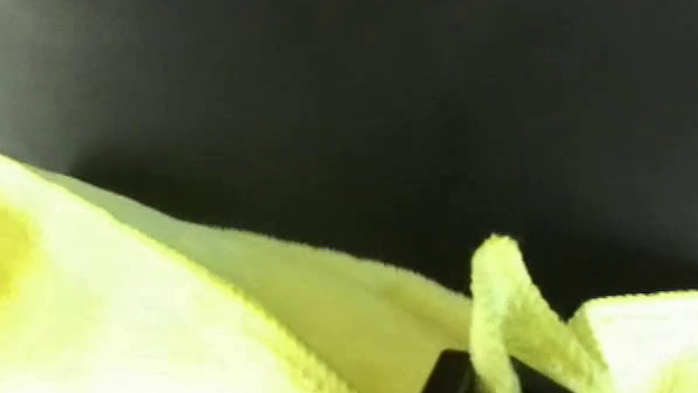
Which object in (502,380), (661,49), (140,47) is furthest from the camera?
(140,47)

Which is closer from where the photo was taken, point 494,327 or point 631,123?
point 494,327

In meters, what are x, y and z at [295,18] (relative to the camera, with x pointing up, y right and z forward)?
(0.051, -0.016, 0.256)

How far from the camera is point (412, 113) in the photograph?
254mm

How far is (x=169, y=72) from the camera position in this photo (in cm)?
26.3

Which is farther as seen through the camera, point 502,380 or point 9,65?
point 9,65

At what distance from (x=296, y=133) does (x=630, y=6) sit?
0.325ft

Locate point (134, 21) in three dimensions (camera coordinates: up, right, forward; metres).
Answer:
(0.052, -0.065, 0.263)

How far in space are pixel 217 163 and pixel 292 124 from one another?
26 millimetres

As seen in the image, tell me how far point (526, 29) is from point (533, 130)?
2.8 cm

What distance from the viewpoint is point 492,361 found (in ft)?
0.504

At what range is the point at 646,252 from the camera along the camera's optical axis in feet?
0.813

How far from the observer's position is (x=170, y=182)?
0.877ft

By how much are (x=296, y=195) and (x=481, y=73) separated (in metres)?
0.065

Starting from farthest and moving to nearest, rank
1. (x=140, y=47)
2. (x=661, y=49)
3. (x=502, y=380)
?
(x=140, y=47) > (x=661, y=49) > (x=502, y=380)

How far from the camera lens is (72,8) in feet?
0.872

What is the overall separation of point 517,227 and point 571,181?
0.78 inches

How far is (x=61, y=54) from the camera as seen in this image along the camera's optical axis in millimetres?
268

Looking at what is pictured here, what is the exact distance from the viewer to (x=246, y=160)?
10.35 inches

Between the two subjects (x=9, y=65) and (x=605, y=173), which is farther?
(x=9, y=65)

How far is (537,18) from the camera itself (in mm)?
246

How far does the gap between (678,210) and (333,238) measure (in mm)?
99

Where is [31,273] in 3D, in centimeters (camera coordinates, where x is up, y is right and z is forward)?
(-2.1, -8.6, 23.0)
